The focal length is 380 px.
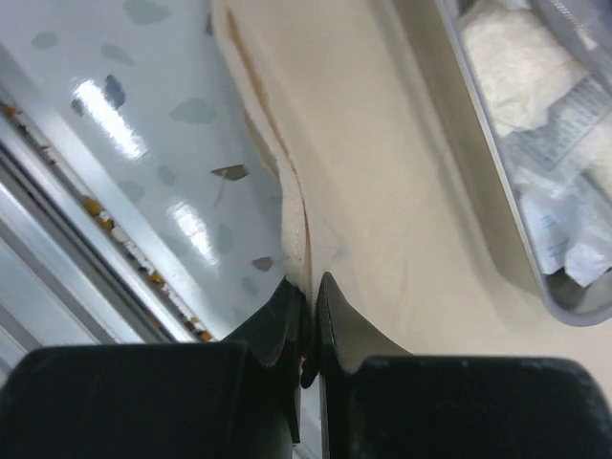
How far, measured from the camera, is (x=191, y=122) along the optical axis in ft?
0.610

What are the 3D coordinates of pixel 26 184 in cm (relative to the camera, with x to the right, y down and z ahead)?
(-14.0, -2.5, 18.0)

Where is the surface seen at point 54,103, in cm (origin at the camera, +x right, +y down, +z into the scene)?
(-12.2, -6.2, 17.5)

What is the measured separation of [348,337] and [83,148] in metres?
0.167

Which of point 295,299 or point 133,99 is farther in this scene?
point 133,99

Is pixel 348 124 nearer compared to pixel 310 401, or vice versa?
pixel 348 124

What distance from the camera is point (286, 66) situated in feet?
0.608

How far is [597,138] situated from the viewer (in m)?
0.188

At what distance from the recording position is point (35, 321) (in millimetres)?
189

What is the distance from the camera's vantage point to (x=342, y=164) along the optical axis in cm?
19.8

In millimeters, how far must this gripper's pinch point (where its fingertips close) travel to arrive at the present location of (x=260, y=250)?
61

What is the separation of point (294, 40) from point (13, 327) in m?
0.201

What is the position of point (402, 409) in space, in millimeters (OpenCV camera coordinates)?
(7, 14, 30)

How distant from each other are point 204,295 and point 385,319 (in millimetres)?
104

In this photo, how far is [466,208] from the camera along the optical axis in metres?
0.218

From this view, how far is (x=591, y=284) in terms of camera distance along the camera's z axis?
19.8 centimetres

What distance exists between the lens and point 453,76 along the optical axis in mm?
178

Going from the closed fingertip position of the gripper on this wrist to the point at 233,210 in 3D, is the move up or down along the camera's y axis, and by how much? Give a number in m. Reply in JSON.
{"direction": "up", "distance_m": 0.031}

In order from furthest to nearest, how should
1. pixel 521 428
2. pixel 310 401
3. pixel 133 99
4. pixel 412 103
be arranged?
pixel 310 401 > pixel 412 103 > pixel 133 99 > pixel 521 428

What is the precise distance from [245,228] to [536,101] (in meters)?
0.162

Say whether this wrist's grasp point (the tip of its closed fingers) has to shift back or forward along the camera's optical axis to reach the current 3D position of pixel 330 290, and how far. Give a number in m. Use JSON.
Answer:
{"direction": "back", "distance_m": 0.031}

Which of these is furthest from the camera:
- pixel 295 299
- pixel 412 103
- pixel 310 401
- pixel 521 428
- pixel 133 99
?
pixel 310 401

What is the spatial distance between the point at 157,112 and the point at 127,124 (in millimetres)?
15

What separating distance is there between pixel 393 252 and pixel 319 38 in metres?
0.119

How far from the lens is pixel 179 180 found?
0.190 meters

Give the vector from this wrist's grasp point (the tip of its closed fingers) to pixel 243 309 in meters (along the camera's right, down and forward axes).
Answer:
(-0.037, 0.023, 0.058)

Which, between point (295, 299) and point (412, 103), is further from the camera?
point (412, 103)
